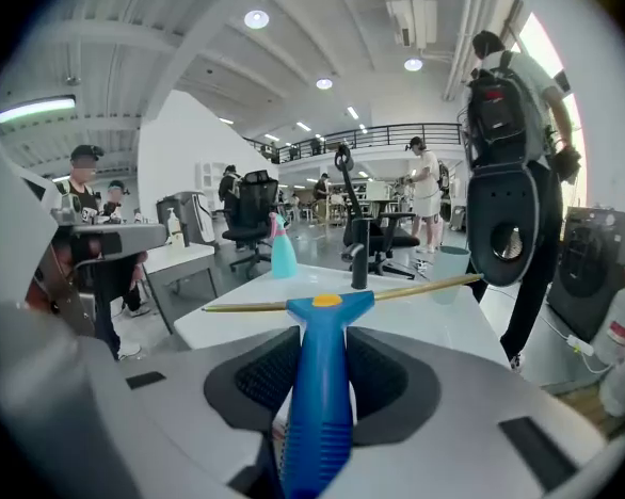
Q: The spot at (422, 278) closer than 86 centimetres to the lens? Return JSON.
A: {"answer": false}
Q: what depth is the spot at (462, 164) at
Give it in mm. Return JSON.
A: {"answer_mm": 4036}
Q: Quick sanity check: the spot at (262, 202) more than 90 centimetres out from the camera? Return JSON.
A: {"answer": true}
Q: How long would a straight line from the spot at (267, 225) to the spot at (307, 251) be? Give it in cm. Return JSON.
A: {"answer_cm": 90.0}
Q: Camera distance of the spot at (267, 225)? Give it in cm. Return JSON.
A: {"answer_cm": 206.6}
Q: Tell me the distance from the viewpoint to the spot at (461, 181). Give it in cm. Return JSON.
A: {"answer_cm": 427.4}
